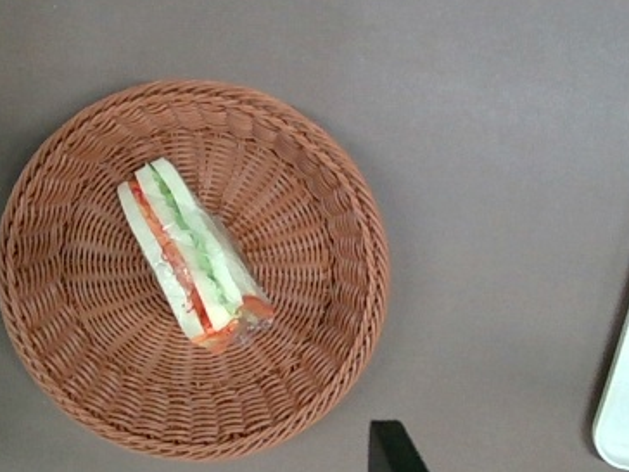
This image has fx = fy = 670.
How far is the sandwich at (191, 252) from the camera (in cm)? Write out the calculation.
True size: about 5.5 cm
Opposite edges: (157, 275), (224, 232)
Size in pixels = sqrt((224 - 157)^2 + (275 - 232)^2) = 80 px
Distance from the camera = focal length * true size / size in pixels = 670 * 5.5 / 80 = 46.1 cm
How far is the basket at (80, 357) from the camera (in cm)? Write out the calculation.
True size: about 29.1 cm
Opposite edges: (191, 82), (191, 459)
Size in pixels = 459 - 82 = 377 px
Distance from the camera = focal length * true size / size in pixels = 670 * 29.1 / 377 = 51.7 cm
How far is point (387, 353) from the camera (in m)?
0.570
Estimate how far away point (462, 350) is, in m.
0.570
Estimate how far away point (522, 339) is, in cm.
56.9
